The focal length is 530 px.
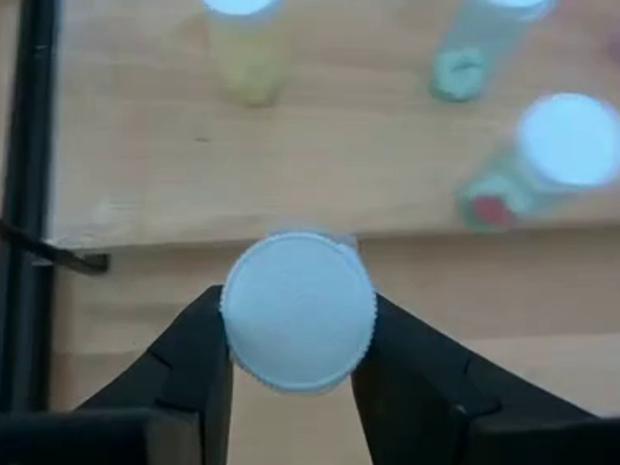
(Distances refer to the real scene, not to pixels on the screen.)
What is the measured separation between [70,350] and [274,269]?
183mm

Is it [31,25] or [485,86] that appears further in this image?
[31,25]

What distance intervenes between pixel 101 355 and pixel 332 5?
0.187 metres

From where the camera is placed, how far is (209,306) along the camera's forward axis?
0.308 feet

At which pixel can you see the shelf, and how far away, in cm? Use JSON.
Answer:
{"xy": [205, 173], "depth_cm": 20.8}

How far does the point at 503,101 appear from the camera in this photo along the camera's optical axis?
0.220 m

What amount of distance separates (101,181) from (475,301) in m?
0.171

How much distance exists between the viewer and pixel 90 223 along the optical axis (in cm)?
20.0

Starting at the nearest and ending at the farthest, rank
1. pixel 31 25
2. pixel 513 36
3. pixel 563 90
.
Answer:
1. pixel 513 36
2. pixel 563 90
3. pixel 31 25

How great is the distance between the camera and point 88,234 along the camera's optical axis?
0.199 meters

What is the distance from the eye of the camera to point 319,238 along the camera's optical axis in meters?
0.091

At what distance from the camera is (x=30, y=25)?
24.6 cm

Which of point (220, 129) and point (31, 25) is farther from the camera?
point (31, 25)

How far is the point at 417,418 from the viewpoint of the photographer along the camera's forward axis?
77 mm

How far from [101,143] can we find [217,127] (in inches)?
1.90

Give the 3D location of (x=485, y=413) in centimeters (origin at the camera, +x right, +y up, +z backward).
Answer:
(2.0, -2.1, -6.3)

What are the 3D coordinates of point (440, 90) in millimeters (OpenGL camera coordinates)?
(50, 56, -214)

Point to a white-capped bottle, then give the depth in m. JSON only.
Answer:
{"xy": [298, 314], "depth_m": 0.089}

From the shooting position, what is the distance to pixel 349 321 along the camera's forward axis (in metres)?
0.089
